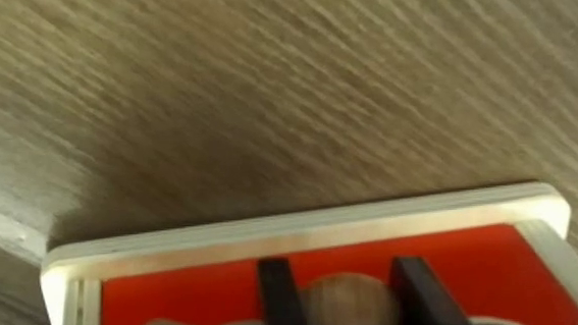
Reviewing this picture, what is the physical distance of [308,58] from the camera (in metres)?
0.19

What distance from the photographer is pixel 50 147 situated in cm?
19.5

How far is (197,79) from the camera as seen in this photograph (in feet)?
0.63

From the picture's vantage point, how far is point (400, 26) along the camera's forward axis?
0.19m

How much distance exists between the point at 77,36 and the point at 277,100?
5.3cm

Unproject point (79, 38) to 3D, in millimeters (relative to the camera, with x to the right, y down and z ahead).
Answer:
(-51, -30, 183)

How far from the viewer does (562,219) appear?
0.22 metres

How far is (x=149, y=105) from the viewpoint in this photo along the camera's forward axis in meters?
0.19

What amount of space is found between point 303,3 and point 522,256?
0.09m

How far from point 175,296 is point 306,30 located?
76mm

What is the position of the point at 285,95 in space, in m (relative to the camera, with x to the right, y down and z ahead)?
(-0.001, -0.017, 0.198)

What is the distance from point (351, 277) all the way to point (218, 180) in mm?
54

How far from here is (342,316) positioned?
16.4cm

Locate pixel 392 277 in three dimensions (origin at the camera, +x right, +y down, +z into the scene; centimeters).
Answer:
(2.4, 2.7, 17.8)

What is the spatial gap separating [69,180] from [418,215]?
0.318 ft

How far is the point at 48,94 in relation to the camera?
0.19 metres

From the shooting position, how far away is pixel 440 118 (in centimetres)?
20.7
